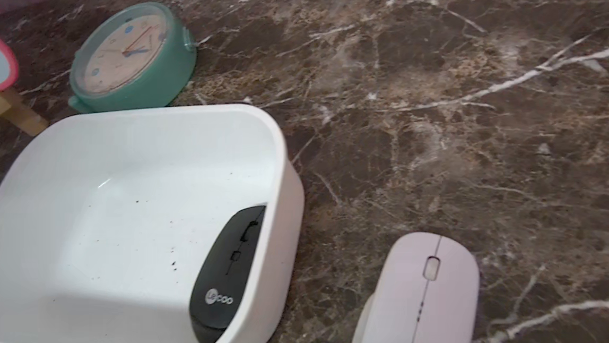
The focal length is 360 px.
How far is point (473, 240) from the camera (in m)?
0.236
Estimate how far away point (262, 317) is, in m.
0.213
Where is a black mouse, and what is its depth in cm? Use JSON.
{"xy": [220, 283], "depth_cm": 23.3}
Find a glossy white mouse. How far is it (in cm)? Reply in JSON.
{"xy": [415, 327], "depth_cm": 19.4}
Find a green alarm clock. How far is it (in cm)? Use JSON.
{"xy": [132, 66], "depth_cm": 35.4}
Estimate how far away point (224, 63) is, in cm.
37.8
